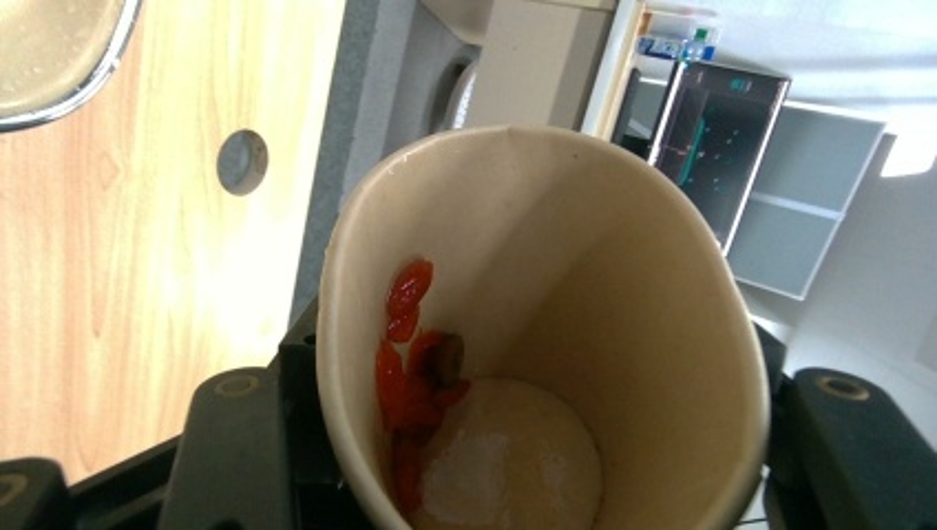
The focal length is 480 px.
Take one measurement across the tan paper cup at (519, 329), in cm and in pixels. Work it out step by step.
Actual span ≈ 6.7 cm
Opposite edges: (319, 329), (750, 329)
Span in pixels = 750 − 319 = 431 px
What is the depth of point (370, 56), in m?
1.451
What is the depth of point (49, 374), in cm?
27.3
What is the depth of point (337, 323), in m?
0.072
